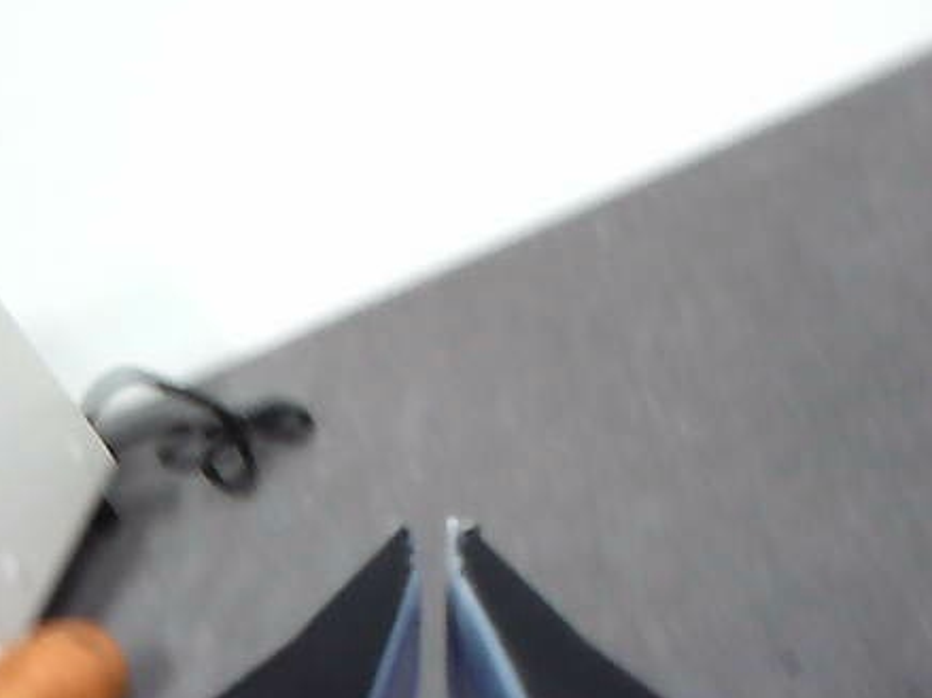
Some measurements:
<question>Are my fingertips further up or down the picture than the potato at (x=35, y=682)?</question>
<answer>up</answer>
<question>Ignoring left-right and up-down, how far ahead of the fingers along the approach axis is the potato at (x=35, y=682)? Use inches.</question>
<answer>around 9.5in</answer>
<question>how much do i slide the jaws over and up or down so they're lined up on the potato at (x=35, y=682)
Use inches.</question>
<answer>7.3in to the left; 8.7in down</answer>
